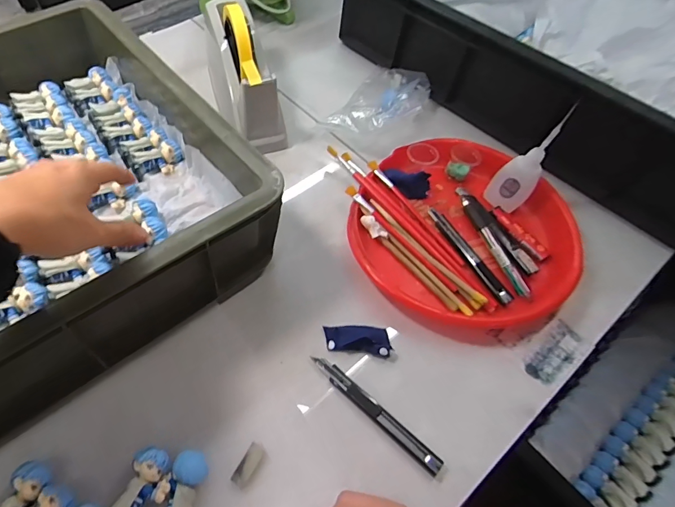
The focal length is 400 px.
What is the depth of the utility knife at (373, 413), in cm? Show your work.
Edge pixels: (315, 356), (440, 471)
Real size across the line of sight ≈ 15.4 cm
Apparent size = sqrt((440 - 315)^2 + (471 - 356)^2) = 170 px
Distance from the camera = focal length * real size / apparent size = 400 * 15.4 / 170 = 36.2 cm
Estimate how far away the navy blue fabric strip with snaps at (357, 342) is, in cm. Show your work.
Edge pixels: (324, 335), (390, 344)
Real size across the line of sight ≈ 6.7 cm
Apparent size = sqrt((390 - 324)^2 + (344 - 335)^2) = 67 px
Distance from the camera = focal length * real size / apparent size = 400 * 6.7 / 67 = 40.0 cm
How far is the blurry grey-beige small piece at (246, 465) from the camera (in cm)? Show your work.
Edge pixels: (261, 444), (236, 485)
Real size across the line of sight ≈ 4.0 cm
Apparent size = sqrt((261 - 236)^2 + (485 - 444)^2) = 48 px
Distance from the camera = focal length * real size / apparent size = 400 * 4.0 / 48 = 33.3 cm
